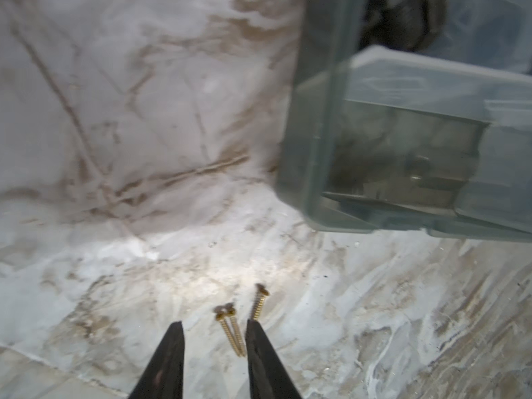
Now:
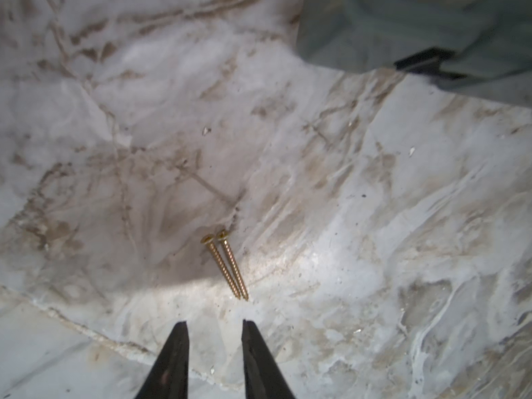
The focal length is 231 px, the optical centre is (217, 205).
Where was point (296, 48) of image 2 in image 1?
[275, 187]
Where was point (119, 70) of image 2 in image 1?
[150, 210]
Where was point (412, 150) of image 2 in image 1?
[357, 243]
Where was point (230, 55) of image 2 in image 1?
[229, 194]
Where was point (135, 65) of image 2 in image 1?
[162, 206]
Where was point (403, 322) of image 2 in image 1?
[359, 359]
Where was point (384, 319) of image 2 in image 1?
[345, 358]
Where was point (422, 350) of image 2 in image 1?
[374, 377]
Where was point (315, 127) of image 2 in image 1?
[290, 234]
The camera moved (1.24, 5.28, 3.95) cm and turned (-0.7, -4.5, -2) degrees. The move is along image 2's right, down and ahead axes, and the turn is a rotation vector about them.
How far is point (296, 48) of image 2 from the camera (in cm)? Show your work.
In image 1: (275, 187)
Lens distortion: small, but non-square pixels can throw off triangulation
Estimated depth ≈ 9.8 cm
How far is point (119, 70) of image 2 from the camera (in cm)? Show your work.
In image 1: (150, 210)
Lens distortion: small, but non-square pixels can throw off triangulation
Estimated depth ≈ 9.6 cm
